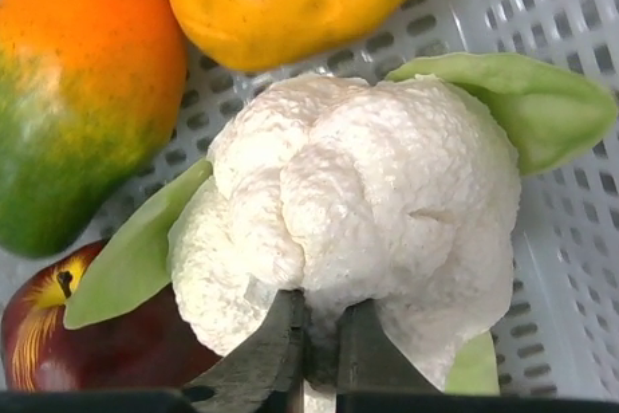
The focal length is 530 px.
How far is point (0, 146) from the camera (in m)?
0.163
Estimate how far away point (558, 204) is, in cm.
16.7
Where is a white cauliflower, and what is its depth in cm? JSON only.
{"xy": [354, 191], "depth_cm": 12.0}
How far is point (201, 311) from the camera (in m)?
0.145
